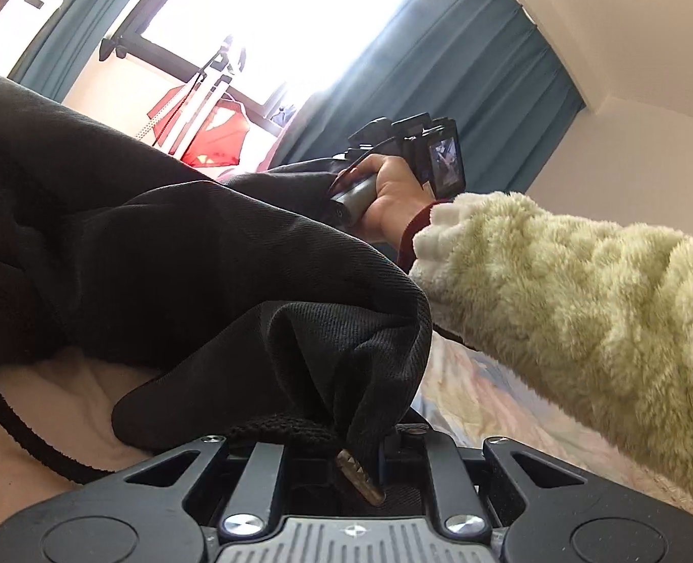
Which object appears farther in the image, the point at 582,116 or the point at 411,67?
the point at 582,116

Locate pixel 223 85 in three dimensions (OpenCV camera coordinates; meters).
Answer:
(-0.439, -0.716, 1.200)

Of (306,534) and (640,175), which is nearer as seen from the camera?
(306,534)

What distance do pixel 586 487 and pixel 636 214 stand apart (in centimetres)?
213.2

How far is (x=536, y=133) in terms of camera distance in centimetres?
207.6

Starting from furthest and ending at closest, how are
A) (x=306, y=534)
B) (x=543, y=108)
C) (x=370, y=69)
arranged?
(x=543, y=108), (x=370, y=69), (x=306, y=534)

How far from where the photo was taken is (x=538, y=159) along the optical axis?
2173mm

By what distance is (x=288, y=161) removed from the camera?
5.092ft

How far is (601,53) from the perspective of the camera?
167.4 centimetres

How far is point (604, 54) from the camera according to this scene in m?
1.654

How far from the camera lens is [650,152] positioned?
1.583 m

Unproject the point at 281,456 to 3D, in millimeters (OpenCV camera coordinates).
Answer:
(-15, 40, 81)

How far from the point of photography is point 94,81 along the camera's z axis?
4.105ft

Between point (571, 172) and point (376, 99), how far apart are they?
126.6 centimetres

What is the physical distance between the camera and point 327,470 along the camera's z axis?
9.4cm

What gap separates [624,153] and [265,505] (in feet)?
8.158

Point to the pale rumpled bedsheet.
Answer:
(483,391)

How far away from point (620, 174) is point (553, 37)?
944 mm

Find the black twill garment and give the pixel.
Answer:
(229,274)
